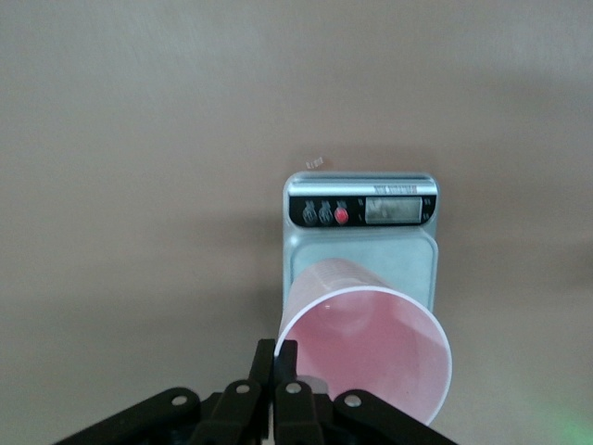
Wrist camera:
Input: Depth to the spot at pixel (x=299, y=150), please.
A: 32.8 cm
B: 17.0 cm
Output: A
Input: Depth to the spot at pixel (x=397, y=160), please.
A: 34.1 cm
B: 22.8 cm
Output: A
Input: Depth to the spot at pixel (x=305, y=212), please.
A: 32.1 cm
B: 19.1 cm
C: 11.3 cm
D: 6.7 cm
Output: A
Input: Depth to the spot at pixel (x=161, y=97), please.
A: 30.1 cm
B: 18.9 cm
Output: A
